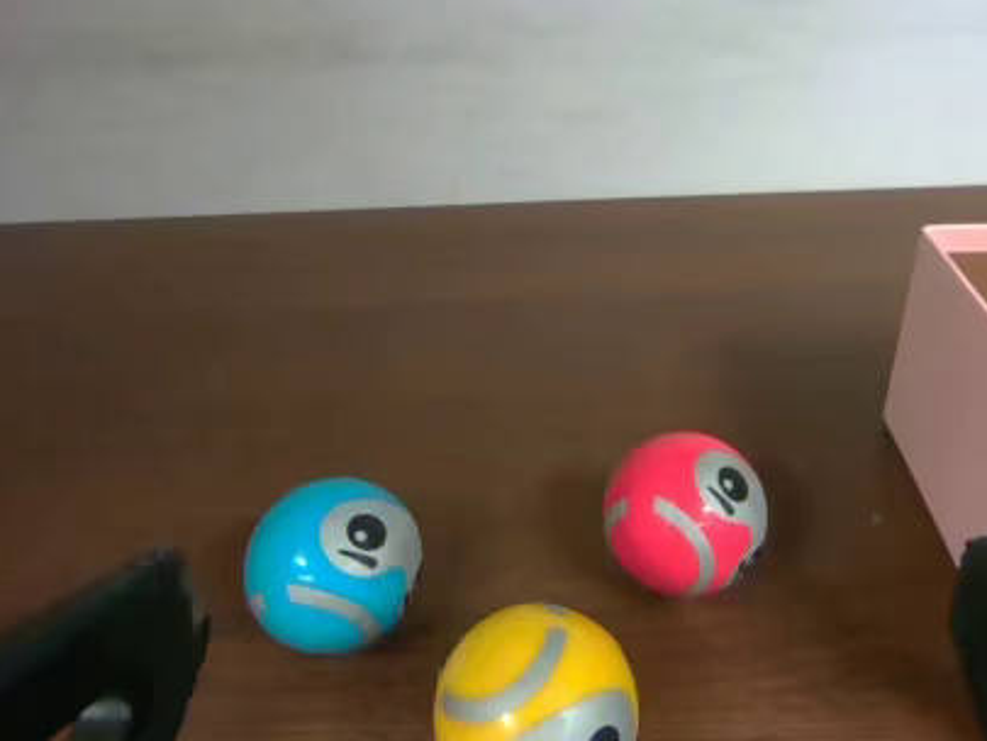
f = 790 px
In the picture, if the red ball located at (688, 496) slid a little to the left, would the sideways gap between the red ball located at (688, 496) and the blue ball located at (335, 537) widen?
no

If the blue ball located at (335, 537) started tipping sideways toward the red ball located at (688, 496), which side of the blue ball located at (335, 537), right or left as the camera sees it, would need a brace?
right

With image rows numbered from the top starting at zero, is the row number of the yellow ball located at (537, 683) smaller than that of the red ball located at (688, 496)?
no

